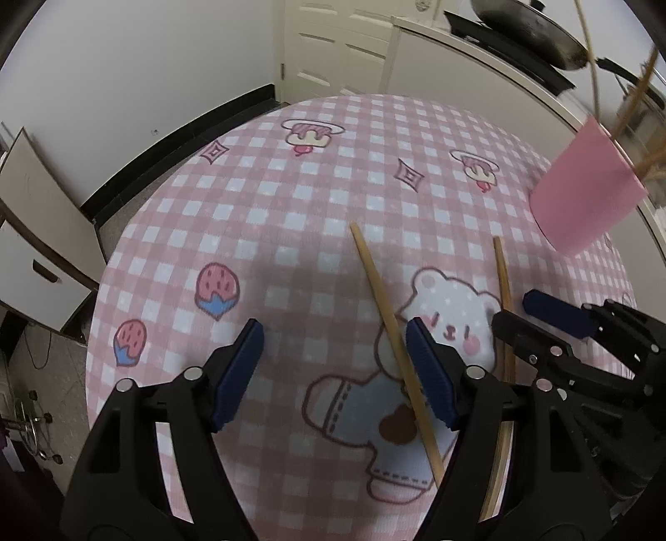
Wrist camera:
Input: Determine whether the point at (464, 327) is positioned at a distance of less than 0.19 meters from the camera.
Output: Yep.
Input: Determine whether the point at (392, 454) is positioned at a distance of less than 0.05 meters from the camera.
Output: Nope.
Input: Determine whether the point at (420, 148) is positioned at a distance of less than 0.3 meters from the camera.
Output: Yep.
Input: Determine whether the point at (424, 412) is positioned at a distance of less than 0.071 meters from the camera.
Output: Nope.
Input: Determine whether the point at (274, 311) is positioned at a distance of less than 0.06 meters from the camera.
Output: Nope.
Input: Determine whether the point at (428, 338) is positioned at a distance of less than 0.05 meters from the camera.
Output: Nope.
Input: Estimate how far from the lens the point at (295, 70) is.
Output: It's 1.181 meters away.
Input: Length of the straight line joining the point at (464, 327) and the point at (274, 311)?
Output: Somewhere around 0.106 meters.
